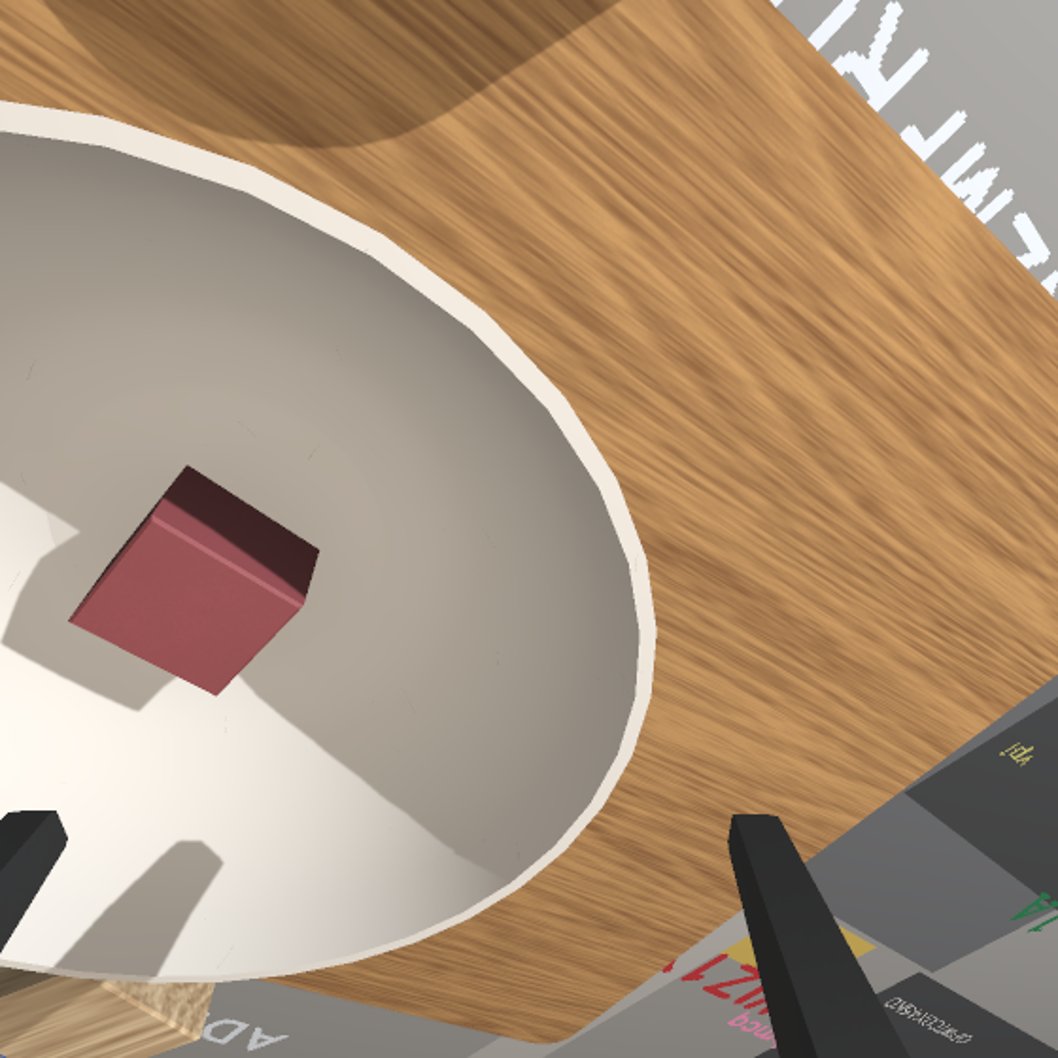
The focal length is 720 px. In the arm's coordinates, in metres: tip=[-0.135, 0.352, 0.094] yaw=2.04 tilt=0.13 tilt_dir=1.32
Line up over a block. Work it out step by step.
Block: at (199, 584)
Where the gripper would land: (418, 524)
Error right in the image ≈ -0.044 m
Error up in the image ≈ 0.001 m
Image right, in the arm's axes = (cos(yaw), sin(yaw)) = (cos(2.04), sin(2.04)) = (-0.452, 0.892)
Image up, in the arm's axes = (-sin(yaw), cos(yaw)) = (-0.892, -0.452)
Move = error right × image right + error up × image up = -0.044 × (-0.452, 0.892) + 0.001 × (-0.892, -0.452) = (0.019, -0.040) m
Target = tip + move = (-0.135, 0.352) + (0.019, -0.040) = (-0.116, 0.312) m
Distance to move = √(0.019² + (-0.040)²) = 0.044 m
Already lined up (within 0.02 m)? 0.044 ≥ 0.02, so no
